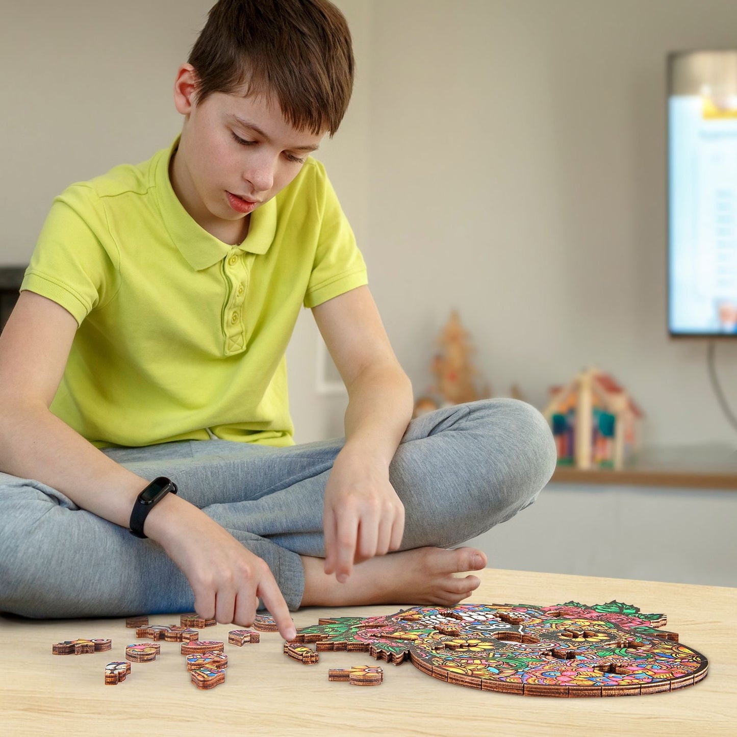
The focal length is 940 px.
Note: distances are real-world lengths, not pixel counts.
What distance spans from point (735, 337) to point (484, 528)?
5.71ft

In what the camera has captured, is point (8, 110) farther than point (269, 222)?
Yes

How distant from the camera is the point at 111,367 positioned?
4.25ft

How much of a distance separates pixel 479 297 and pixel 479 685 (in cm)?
225

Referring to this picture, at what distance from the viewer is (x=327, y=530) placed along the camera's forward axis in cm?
88

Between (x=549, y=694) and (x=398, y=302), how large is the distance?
7.62ft

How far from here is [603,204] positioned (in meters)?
2.86

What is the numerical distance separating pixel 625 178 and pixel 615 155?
0.07 m

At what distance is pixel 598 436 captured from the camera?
2646 millimetres

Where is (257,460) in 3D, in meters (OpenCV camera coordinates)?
(-0.14, 0.12, 1.19)

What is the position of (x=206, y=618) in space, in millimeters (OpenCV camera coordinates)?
(-152, 234, 880)

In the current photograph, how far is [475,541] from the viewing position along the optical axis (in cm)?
267

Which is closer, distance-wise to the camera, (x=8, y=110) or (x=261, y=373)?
(x=261, y=373)

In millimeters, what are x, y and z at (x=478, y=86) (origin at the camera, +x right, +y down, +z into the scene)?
(347, -890, 2963)

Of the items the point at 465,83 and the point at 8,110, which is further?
the point at 465,83

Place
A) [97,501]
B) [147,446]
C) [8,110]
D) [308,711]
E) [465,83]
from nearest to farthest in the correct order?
[308,711] < [97,501] < [147,446] < [8,110] < [465,83]

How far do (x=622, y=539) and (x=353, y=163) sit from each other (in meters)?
1.37

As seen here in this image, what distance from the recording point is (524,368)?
2.92 meters

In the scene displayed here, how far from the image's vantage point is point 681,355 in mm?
2793

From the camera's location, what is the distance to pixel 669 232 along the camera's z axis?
2.66 meters

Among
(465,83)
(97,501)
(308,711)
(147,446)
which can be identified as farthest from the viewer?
(465,83)

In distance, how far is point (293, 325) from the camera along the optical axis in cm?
136

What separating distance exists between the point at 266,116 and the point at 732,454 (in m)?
2.12
